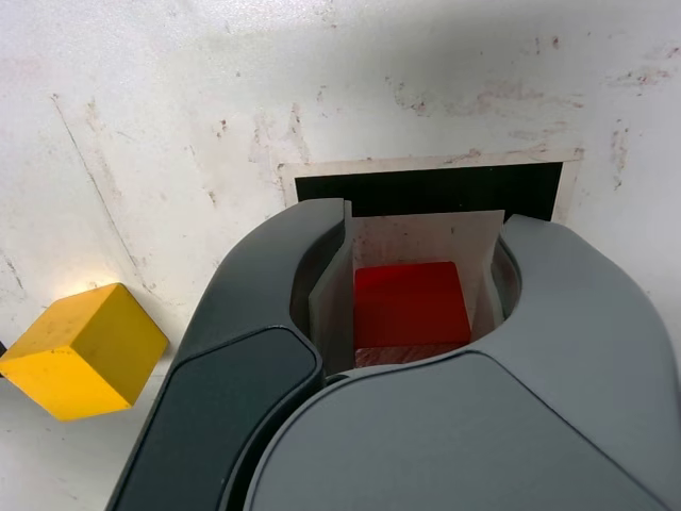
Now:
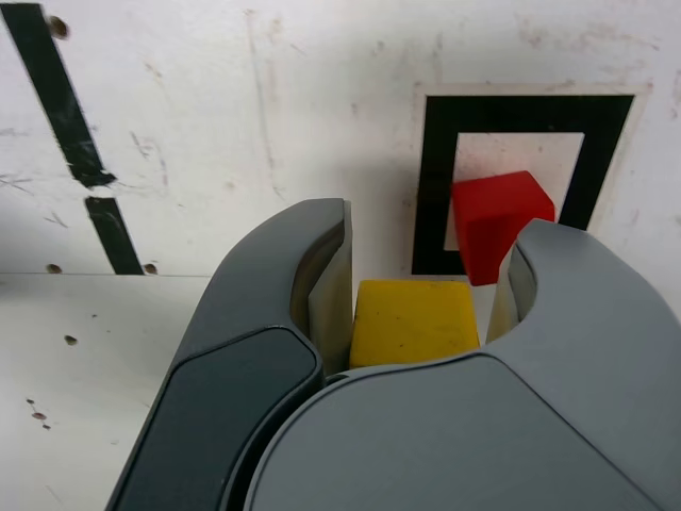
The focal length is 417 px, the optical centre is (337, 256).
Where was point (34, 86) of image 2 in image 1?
out of view
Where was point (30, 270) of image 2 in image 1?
out of view
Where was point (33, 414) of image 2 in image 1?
out of view
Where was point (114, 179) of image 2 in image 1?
out of view
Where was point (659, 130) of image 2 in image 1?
[601, 201]
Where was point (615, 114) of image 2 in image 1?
[544, 188]
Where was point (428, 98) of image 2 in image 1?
[297, 180]
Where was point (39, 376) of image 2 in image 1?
out of view
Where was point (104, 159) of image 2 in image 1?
out of view
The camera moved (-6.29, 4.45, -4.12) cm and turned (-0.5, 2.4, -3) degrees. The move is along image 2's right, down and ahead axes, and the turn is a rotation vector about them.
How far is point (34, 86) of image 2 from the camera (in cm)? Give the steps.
Same point in image 1: out of view, so can't triangulate
Depth by eye ≈ 20.2 cm
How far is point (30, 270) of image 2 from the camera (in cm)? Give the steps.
Same point in image 1: out of view, so can't triangulate
Depth by eye ≈ 26.9 cm
